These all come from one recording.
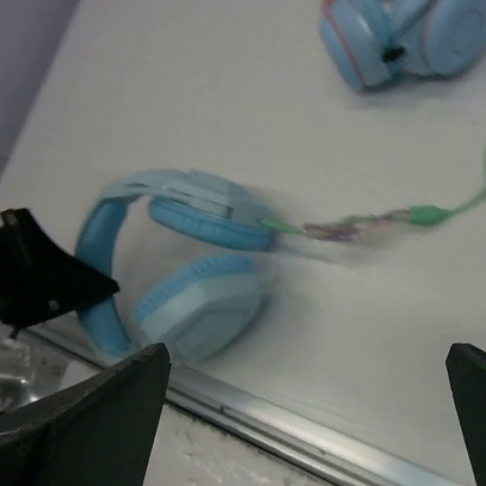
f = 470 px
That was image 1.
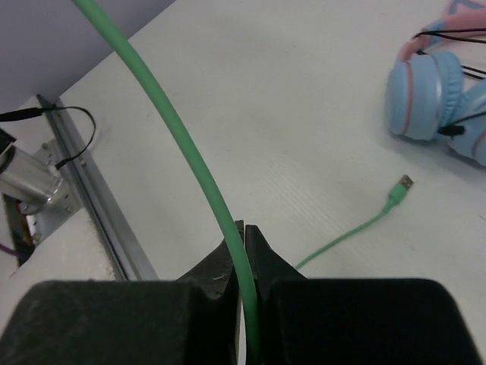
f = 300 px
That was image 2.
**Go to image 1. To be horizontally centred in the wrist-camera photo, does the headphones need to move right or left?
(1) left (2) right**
(1)

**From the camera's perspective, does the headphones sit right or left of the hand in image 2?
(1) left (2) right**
(2)

